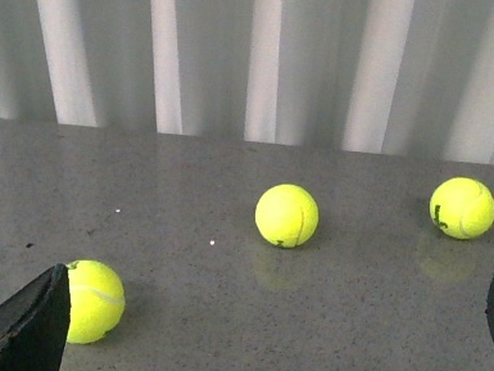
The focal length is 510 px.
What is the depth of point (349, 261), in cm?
54.0
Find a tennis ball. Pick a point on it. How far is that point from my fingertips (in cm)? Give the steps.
Where the fingertips would meet: pixel (272, 287), depth ≈ 10.2 cm
Tennis ball: pixel (463, 207), depth ≈ 55.2 cm
Forward = object depth − fingertip depth = 55.2 − 10.2 = 45.0 cm
Right of the fingertips ≈ 24.7 cm
Down from the fingertips ≈ 0.9 cm
Distance = √(forward² + right² + down²) = √(45.0² + 24.7² + 0.9²) = 51.3 cm
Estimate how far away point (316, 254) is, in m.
0.547
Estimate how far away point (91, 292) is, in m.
0.409
